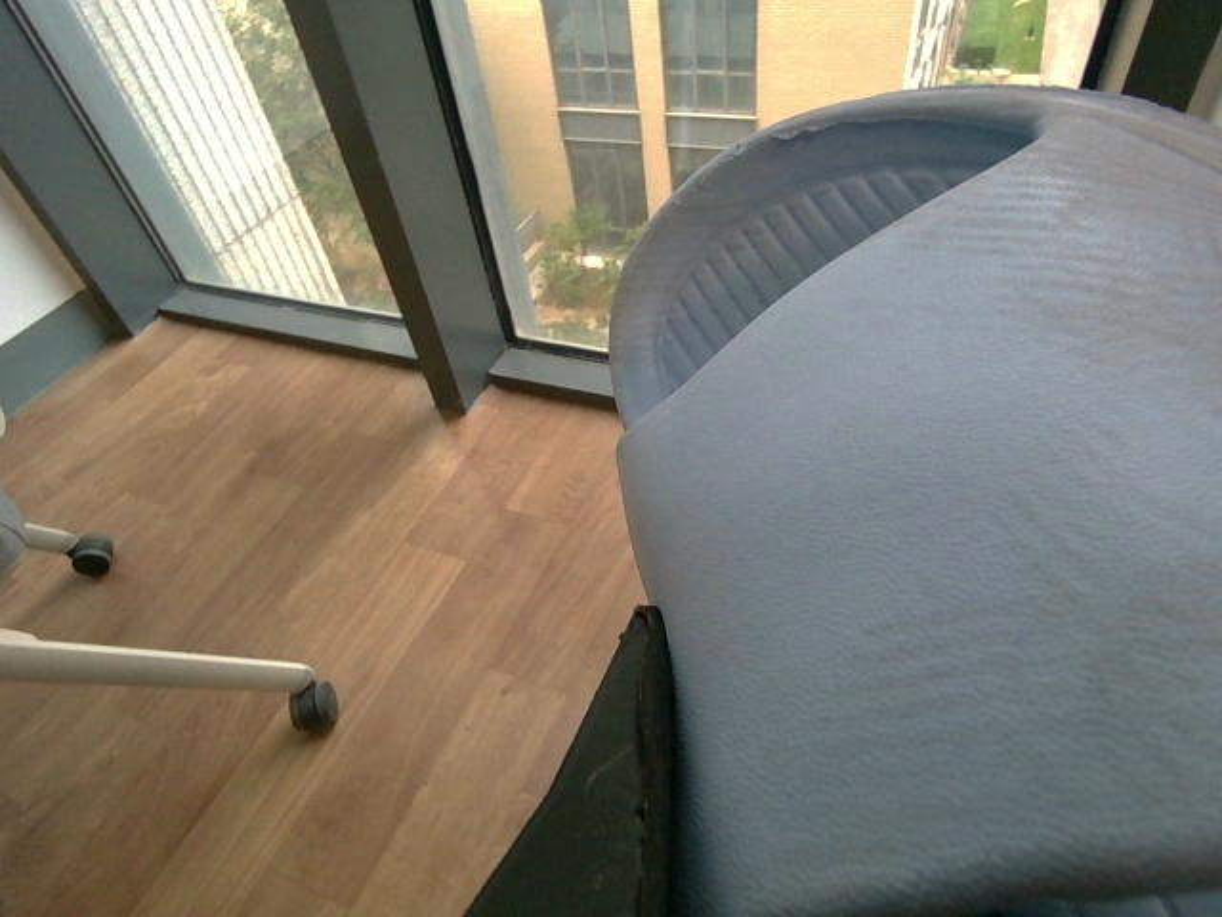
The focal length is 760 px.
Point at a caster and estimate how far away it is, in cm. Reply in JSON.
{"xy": [316, 705], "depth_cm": 84.4}
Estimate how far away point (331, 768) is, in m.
0.83
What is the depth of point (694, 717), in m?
0.07
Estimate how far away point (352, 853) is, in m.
0.76
